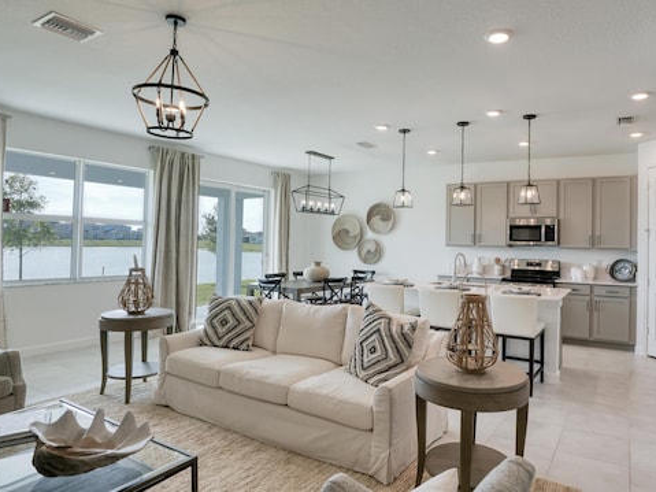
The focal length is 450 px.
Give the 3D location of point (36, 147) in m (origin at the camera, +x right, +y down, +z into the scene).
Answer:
(-3.27, -1.11, 5.36)

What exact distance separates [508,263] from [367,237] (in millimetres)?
2641

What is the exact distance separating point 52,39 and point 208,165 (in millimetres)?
3995

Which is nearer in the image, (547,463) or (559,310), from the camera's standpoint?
(547,463)

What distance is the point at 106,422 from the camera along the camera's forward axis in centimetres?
226

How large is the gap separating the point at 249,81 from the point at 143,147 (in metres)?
3.04

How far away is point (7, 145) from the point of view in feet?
17.0

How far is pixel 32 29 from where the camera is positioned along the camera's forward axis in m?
3.08

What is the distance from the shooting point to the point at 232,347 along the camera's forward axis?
369 centimetres

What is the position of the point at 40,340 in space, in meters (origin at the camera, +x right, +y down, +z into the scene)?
(-3.25, 1.07, 5.40)

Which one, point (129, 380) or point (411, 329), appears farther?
point (129, 380)

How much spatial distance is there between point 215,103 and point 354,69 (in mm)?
1668

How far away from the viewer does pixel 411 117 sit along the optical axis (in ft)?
15.4

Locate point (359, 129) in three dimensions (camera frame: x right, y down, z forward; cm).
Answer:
(38, -138, 531)

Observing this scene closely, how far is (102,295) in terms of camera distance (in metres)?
5.97

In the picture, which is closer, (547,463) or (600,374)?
(547,463)

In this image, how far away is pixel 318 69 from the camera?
3.50 meters

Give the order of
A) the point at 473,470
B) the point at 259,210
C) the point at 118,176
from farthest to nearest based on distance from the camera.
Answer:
the point at 259,210, the point at 118,176, the point at 473,470

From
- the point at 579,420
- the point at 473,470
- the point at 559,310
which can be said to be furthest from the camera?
the point at 559,310

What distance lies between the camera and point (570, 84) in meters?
3.53

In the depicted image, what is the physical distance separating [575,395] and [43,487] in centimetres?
397

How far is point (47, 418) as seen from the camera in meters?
2.47

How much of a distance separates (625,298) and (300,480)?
5.02 metres
